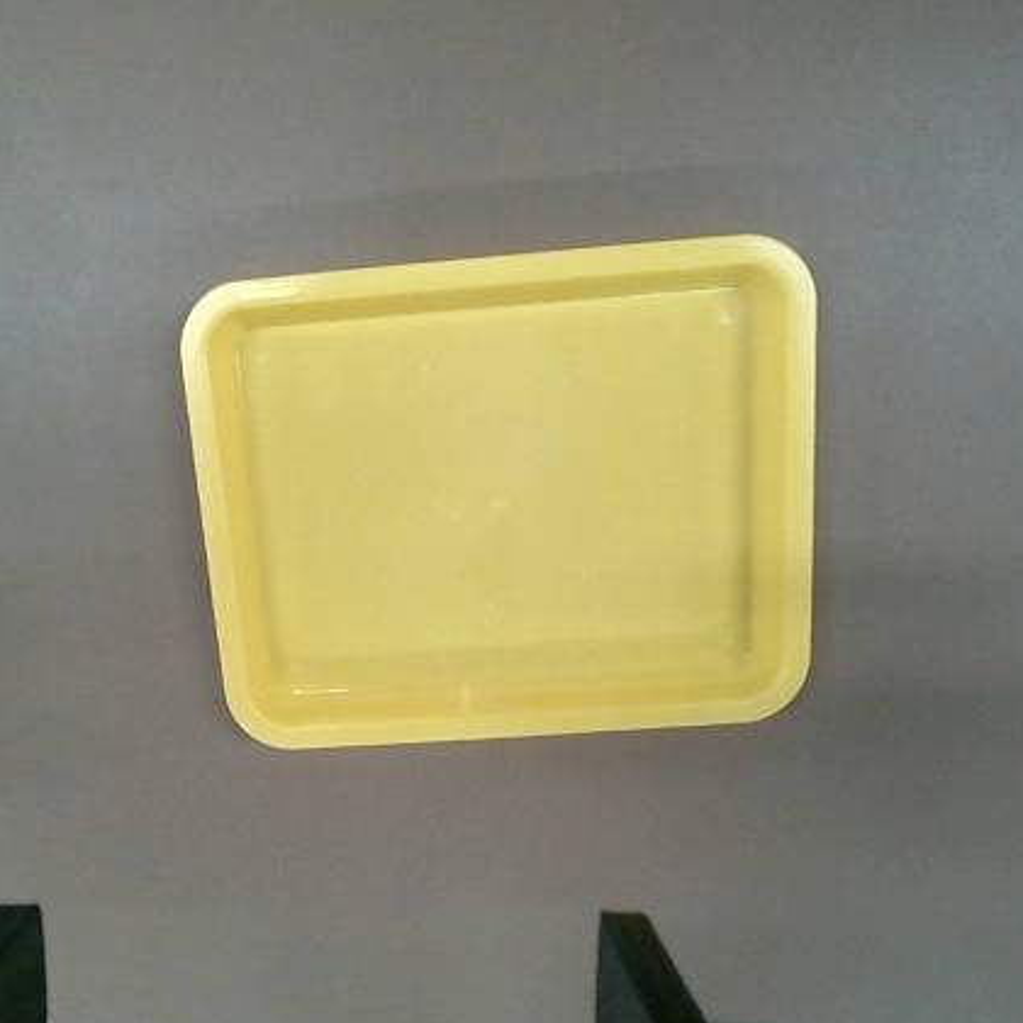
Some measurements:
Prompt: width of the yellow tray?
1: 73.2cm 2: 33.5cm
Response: 2

